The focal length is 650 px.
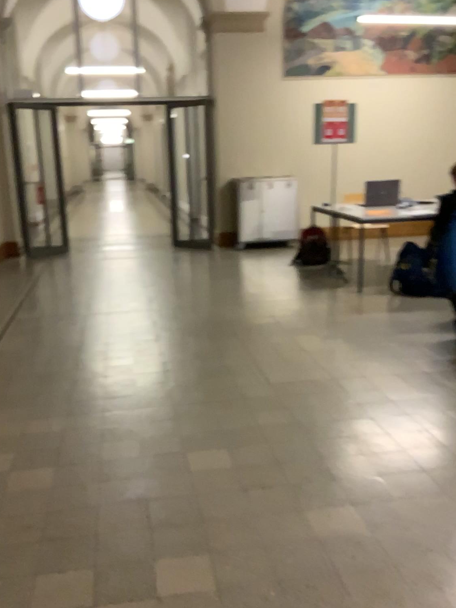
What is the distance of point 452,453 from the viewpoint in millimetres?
2958

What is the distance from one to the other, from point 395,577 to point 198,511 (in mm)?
776

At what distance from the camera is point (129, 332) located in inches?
194

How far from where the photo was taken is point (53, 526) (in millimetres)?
2424

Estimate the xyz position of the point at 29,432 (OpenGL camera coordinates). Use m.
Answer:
(-1.01, -0.65, -3.26)

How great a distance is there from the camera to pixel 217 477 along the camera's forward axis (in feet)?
9.09

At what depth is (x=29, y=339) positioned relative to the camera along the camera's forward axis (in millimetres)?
4829

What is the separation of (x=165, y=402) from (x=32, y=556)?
1455 millimetres

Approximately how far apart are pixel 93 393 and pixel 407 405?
5.83 feet

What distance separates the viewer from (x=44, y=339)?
482 cm

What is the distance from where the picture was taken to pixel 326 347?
452 cm

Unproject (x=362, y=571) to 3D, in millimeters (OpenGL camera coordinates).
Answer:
(446, -889, -2148)

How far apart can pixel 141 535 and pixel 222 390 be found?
1.51 m

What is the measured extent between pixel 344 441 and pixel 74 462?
127cm

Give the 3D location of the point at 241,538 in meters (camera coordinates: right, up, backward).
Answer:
(0.05, -0.85, -2.34)

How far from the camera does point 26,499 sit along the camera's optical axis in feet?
8.61

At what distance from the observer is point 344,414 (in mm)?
3414
